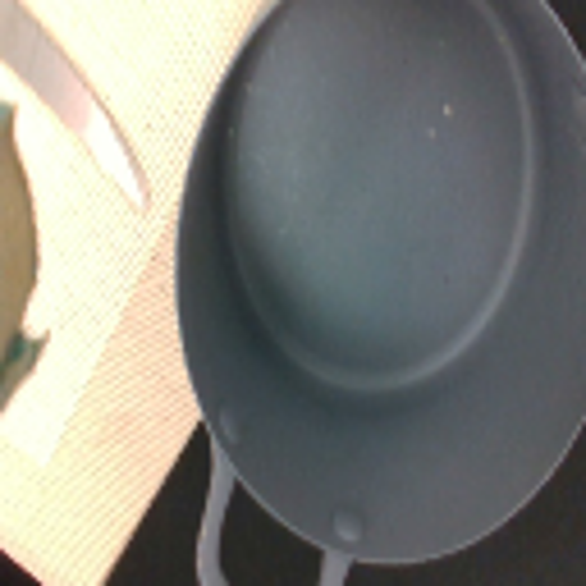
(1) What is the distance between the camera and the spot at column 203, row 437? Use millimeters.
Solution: 221
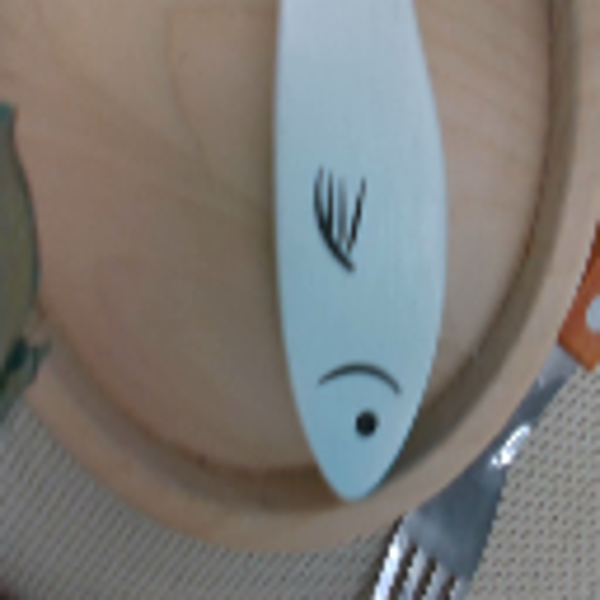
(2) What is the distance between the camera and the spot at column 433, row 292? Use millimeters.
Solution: 94
